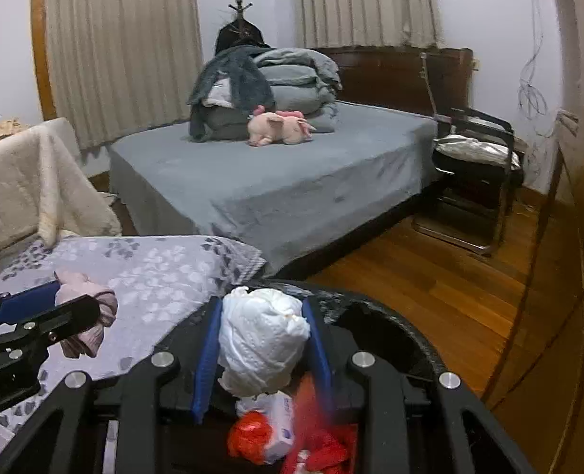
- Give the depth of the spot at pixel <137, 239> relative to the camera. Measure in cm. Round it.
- 56 centimetres or so.
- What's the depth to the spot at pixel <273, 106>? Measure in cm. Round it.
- Its depth is about 137 centimetres.
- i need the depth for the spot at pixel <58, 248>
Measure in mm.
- It's about 540 millimetres away.
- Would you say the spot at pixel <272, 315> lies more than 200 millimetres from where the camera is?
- no
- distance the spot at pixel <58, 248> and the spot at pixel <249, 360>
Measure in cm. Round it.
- About 70 centimetres.
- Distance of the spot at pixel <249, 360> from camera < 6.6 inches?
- yes
